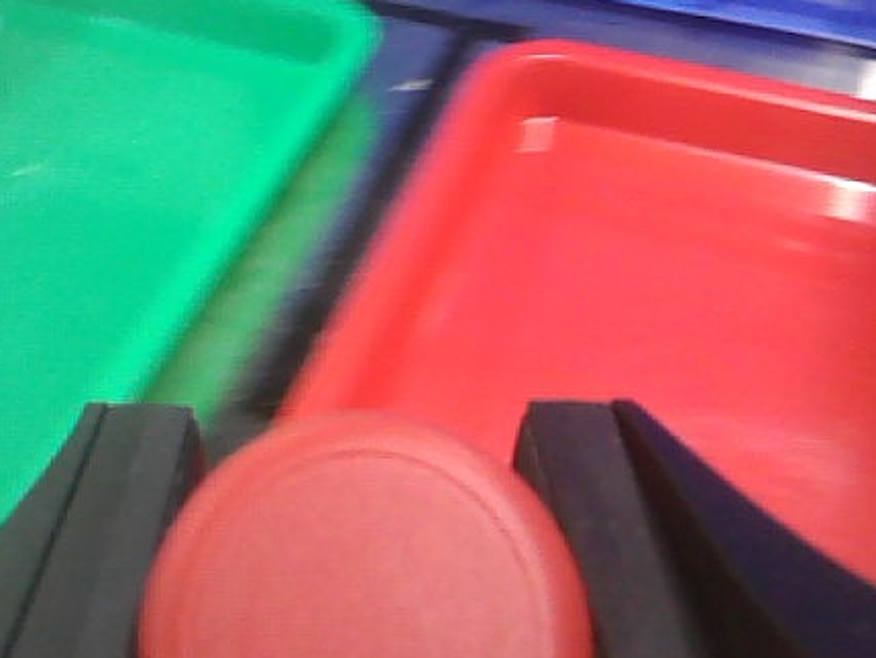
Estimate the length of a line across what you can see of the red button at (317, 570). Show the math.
Physical size ≈ 3.5 cm
Opposite edges: (155, 570), (575, 570)
Size in the image = 575 - 155 = 420 px
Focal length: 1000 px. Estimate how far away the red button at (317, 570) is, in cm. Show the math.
Distance from the camera = focal length * physical size / size in the image = 1000 * 3.5 / 420 = 8.3 cm
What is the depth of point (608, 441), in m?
0.10
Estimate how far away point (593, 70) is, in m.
0.46
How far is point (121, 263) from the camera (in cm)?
41.5
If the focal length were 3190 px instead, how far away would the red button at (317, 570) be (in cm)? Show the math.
Distance from the camera = focal length * physical size / size in the image = 3190 * 3.5 / 420 = 26.6 cm
